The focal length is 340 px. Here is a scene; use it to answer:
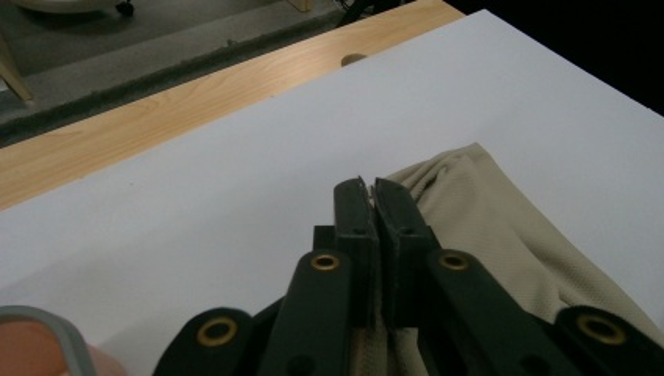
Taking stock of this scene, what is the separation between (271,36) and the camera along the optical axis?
1466 mm

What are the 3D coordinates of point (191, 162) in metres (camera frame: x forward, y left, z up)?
(0.323, 0.134, 0.025)

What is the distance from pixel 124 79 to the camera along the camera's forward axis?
1.242m

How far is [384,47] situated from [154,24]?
4.446 feet

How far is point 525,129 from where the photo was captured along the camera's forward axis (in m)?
0.393

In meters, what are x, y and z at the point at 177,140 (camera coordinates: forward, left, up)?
(0.336, 0.154, 0.048)

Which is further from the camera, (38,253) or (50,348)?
(38,253)

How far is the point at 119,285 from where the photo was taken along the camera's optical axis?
0.255m

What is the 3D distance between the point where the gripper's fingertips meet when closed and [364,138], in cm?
25.6

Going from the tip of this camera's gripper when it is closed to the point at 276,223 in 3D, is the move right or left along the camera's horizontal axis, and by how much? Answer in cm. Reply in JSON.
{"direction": "left", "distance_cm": 5.8}

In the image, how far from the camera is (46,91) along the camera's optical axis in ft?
3.831

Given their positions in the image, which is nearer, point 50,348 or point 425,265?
point 425,265

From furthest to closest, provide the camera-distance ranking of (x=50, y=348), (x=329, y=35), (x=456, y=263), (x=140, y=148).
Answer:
(x=329, y=35), (x=140, y=148), (x=50, y=348), (x=456, y=263)

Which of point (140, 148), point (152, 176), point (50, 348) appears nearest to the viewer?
point (50, 348)

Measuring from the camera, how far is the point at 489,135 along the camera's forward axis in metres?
0.382

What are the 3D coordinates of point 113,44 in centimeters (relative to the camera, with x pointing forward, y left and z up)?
(133.9, 87.0, 57.1)

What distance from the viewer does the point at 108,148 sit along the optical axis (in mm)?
348

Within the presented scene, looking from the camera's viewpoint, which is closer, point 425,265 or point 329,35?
point 425,265

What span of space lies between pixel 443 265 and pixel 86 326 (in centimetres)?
27.0

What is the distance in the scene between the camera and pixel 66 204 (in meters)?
0.287

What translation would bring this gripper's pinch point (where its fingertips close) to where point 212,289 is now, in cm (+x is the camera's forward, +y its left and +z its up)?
(14.7, 10.2, -7.0)

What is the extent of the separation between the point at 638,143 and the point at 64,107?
148.3 cm

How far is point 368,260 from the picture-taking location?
3.20 inches

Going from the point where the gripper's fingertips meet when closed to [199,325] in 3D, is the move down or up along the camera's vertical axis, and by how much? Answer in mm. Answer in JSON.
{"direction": "down", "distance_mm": 16}

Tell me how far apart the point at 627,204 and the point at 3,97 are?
1.581 m

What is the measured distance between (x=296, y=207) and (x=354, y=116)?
13.3 cm

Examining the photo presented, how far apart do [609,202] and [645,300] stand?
0.326 ft
